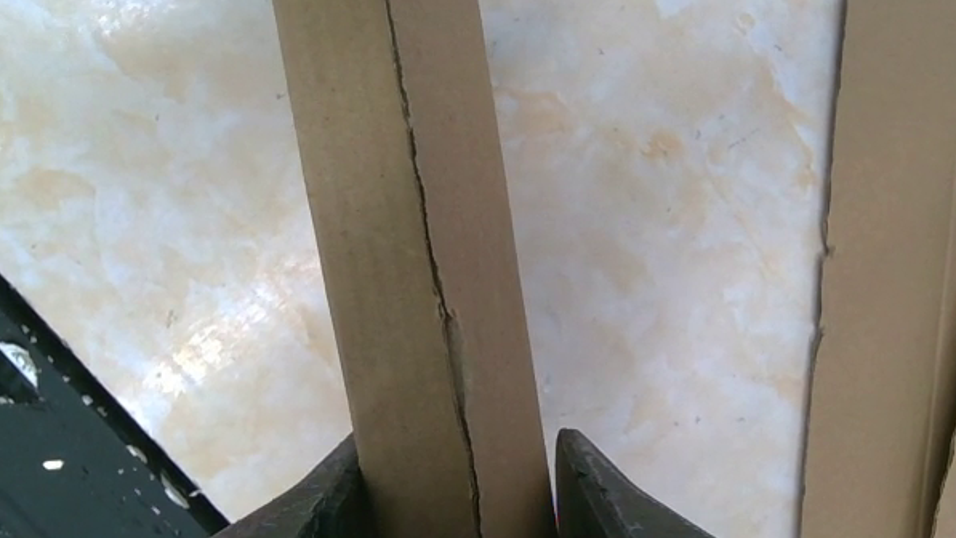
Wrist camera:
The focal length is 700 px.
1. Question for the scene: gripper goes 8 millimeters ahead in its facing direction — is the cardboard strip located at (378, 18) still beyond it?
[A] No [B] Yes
[B]
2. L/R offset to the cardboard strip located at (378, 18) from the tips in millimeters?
left 12 millimeters
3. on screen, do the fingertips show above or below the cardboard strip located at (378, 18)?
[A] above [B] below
[B]
